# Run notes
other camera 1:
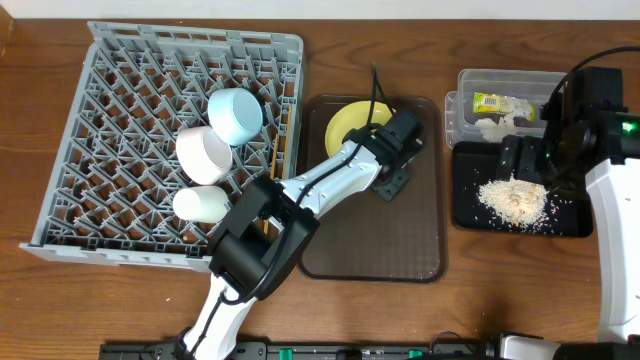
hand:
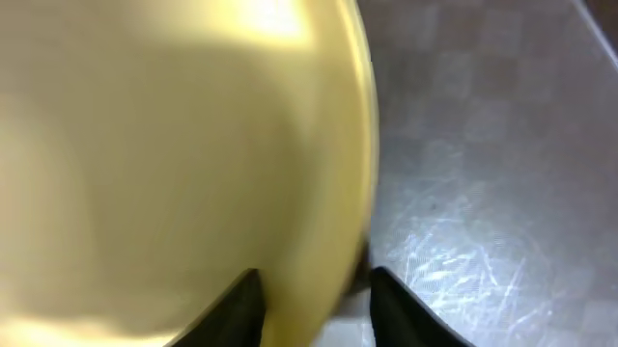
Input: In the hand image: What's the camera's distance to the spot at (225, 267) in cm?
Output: about 9.7 cm
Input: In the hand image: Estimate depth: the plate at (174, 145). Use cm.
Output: about 9.3 cm
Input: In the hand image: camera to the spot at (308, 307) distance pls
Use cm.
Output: about 9.1 cm
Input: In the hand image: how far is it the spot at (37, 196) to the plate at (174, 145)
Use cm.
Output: about 4.5 cm
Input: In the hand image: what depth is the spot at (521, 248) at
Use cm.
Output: about 9.8 cm
